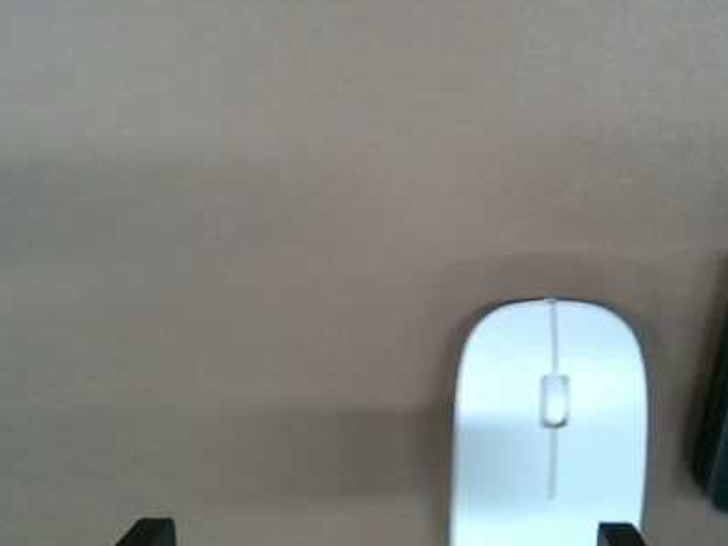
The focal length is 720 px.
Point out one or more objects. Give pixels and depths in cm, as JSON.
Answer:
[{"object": "mouse", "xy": [546, 460], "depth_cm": 20.1}]

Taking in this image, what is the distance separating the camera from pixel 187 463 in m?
0.238

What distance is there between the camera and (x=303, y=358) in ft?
0.744

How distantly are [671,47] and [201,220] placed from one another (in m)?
0.145

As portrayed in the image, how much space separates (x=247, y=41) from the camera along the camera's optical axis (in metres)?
0.206

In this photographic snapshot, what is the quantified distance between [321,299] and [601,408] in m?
0.089

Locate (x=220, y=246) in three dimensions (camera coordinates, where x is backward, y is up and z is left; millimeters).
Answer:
(-221, 8, 43)

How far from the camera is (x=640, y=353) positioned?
19.9 centimetres

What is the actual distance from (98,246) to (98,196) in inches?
0.60

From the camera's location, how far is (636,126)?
201 millimetres

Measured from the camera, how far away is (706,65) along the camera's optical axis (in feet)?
0.642

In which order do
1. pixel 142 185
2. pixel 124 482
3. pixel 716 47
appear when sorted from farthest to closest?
pixel 124 482
pixel 142 185
pixel 716 47

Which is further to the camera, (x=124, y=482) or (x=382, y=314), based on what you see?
(x=124, y=482)

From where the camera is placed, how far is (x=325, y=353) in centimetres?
22.6

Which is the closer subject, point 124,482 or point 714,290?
point 714,290

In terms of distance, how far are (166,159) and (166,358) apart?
0.062 m

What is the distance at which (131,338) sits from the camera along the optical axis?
0.230 m

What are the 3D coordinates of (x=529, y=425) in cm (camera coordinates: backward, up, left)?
(-20.0, -4.3, -4.7)
